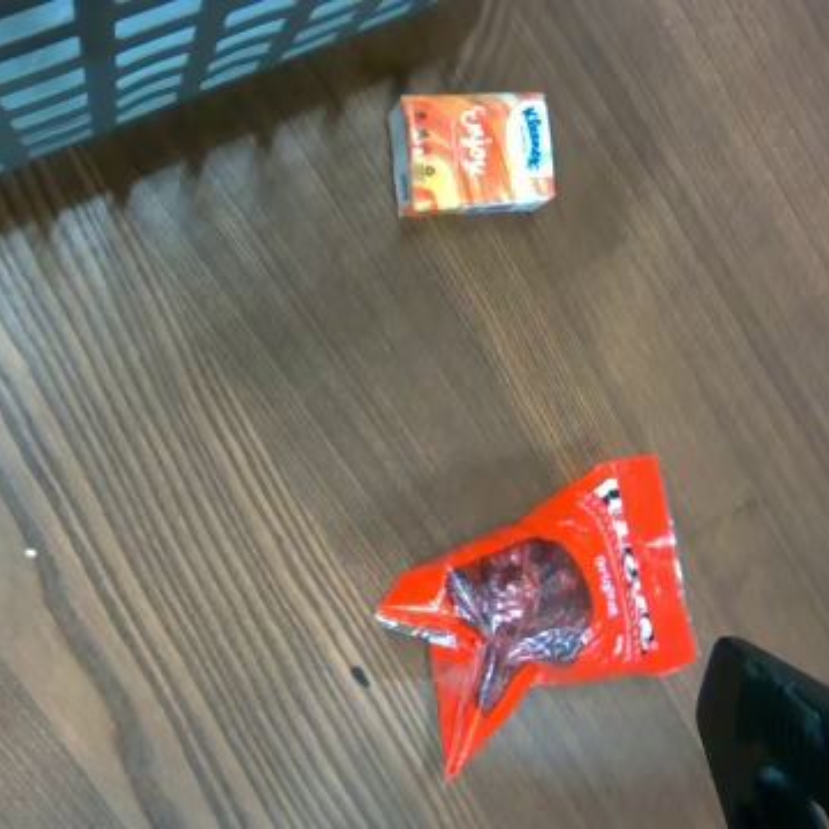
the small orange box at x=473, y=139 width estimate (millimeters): 53
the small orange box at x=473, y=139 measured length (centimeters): 7.7
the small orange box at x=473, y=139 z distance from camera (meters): 0.346
